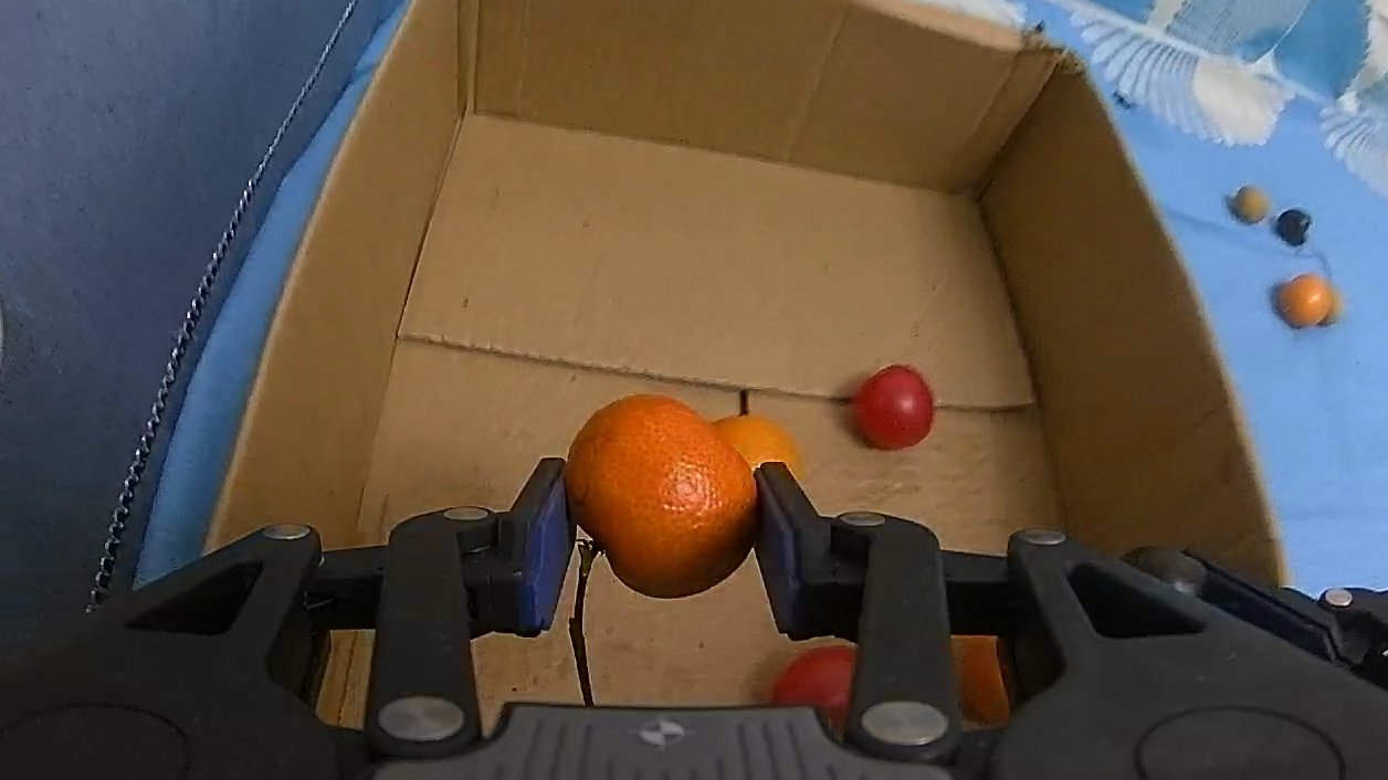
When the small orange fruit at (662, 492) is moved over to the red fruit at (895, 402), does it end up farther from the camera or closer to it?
farther
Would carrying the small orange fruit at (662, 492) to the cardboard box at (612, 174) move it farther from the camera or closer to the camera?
farther
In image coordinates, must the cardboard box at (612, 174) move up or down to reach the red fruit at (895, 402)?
down
